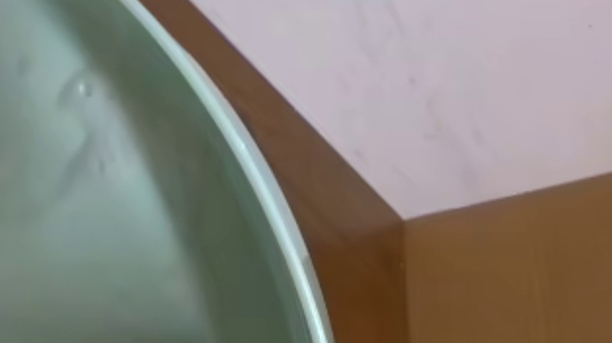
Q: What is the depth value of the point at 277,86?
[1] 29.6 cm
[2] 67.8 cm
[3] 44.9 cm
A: 2
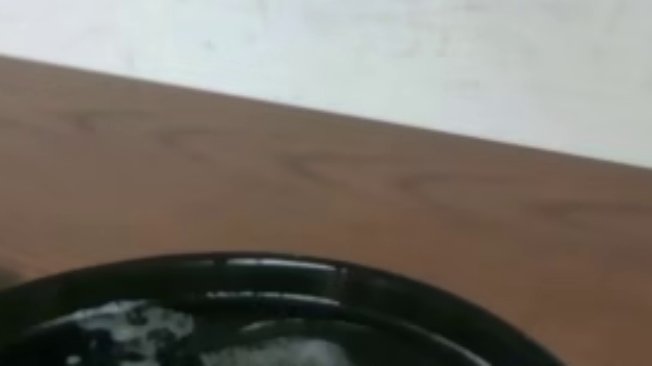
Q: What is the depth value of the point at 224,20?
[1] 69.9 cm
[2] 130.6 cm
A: 1
